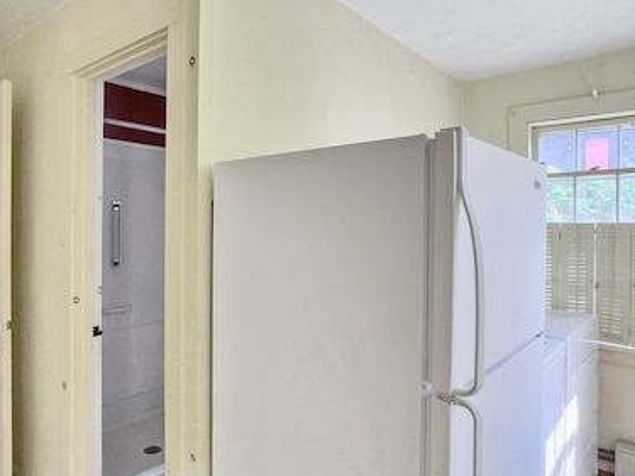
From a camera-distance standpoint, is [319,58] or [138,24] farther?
[319,58]

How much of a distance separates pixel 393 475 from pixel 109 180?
246cm

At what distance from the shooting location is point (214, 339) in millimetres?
1334

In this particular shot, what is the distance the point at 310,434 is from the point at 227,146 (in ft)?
2.90

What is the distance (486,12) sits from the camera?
87.0 inches

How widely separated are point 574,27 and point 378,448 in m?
2.40

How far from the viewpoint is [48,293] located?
191 cm

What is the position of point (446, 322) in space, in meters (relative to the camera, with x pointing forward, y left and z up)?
(0.94, -0.26, -0.18)

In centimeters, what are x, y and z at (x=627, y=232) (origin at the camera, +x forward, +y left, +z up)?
(281, -178, 2)

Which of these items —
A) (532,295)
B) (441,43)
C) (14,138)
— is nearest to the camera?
(532,295)

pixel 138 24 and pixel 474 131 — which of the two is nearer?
pixel 138 24

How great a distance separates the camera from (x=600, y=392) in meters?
2.86

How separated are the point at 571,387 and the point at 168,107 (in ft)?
6.90

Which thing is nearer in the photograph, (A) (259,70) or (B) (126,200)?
(A) (259,70)

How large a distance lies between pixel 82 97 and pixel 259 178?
1111mm

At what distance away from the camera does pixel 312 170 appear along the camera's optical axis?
1.13 m

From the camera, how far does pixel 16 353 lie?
2127 millimetres

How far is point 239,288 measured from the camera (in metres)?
1.28

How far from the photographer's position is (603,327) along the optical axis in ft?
9.42

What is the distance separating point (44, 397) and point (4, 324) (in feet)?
1.29

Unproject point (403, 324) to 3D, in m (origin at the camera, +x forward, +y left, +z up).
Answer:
(0.98, -0.18, -0.19)

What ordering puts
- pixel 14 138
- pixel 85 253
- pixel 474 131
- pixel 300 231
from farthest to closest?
pixel 474 131 → pixel 14 138 → pixel 85 253 → pixel 300 231

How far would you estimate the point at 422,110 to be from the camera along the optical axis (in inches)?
108
